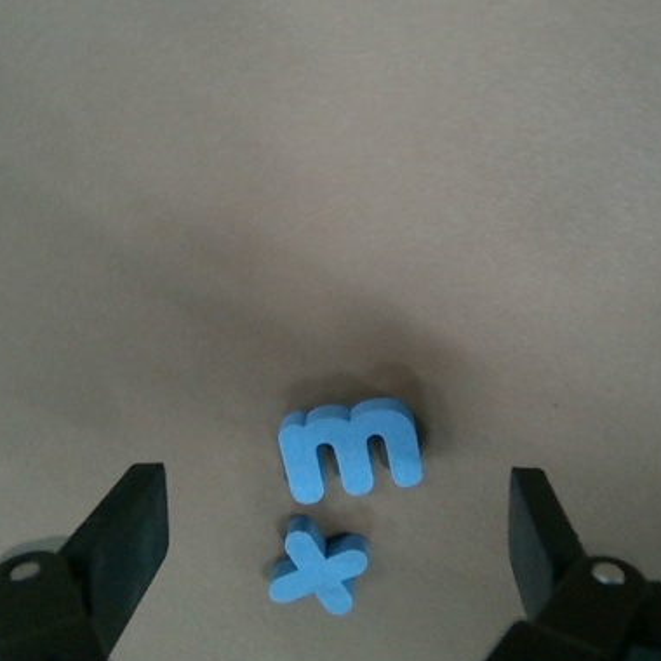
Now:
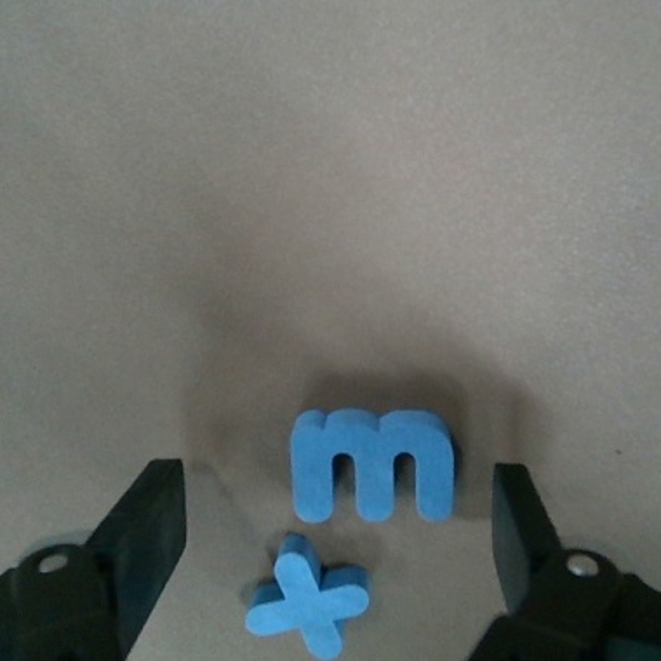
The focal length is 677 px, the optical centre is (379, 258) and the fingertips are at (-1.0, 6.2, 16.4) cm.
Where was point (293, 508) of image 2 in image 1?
[290, 494]
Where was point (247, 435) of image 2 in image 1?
[234, 426]
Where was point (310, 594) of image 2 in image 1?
[318, 562]
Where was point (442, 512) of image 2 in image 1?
[414, 478]
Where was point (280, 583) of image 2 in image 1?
[292, 557]
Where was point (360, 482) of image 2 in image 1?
[342, 465]
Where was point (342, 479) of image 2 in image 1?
[327, 465]
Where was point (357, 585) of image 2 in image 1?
[356, 549]
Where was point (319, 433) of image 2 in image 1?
[301, 430]
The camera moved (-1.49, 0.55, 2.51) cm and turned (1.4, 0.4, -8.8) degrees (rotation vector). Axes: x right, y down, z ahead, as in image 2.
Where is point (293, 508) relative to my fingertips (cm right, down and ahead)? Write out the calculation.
In image 1: (290, 494)
Lens distortion: small
Without the rotation = (290, 494) rotated by (-1.4, -0.4, 8.8) degrees = (248, 496)
Disparity in x = 248 - 293 = -45 px
Pixels from centre = 248 - 379 = -131 px
Depth = (focal length * move right - pixels from centre * move ahead) / disparity = (677 * (-1.49) - (-131) * 2.51) / (-45) = (-1008.73 - (-328.81)) / (-45) = -679.92 / (-45) = 15.1 cm
Right of the camera = (x - centre x) * depth / focal length = (293 - 379) * 15.1 / 677 = -1.9 cm
Down from the camera = (y - centre y) * depth / focal length = (508 - 258) * 15.1 / 677 = 5.6 cm
Offset = (right, down, depth) - fingertips = (-1.9, 5.6, 15.1) - (-1.0, 6.2, 16.4) = (-0.9, -0.6, -1.3) cm
Between the fingers? yes
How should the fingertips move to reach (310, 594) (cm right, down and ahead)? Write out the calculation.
In image 1: (318, 562)
Lens distortion: small
Without the rotation = (318, 562) rotated by (-1.4, -0.4, 8.8) degrees = (265, 569)
Disparity in x = 265 - 310 = -45 px
Pixels from centre = 265 - 379 = -114 px
Depth = (focal length * move right - pixels from centre * move ahead) / disparity = (677 * (-1.49) - (-114) * 2.51) / (-45) = (-1008.73 - (-286.14)) / (-45) = -722.59 / (-45) = 16.1 cm
Right of the camera = (x - centre x) * depth / focal length = (310 - 379) * 16.1 / 677 = -1.6 cm
Down from the camera = (y - centre y) * depth / focal length = (594 - 258) * 16.1 / 677 = 8.0 cm
Offset = (right, down, depth) - fingertips = (-1.6, 8.0, 16.1) - (-1.0, 6.2, 16.4) = (-0.6, 1.8, -0.3) cm
Between the fingers? maybe
